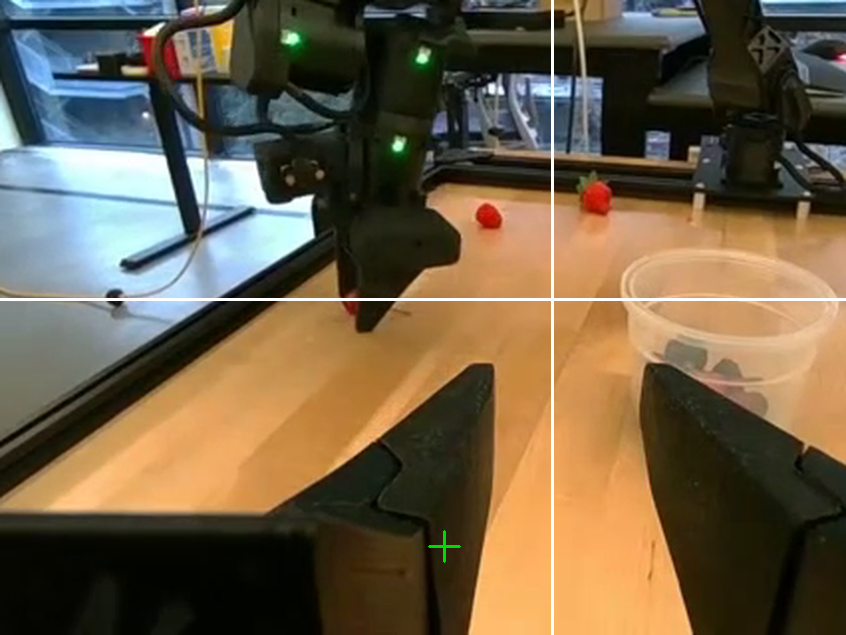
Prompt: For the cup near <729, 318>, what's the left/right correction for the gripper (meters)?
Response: 0.117 m to the right

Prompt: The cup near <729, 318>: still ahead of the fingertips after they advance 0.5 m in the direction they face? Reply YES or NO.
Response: NO

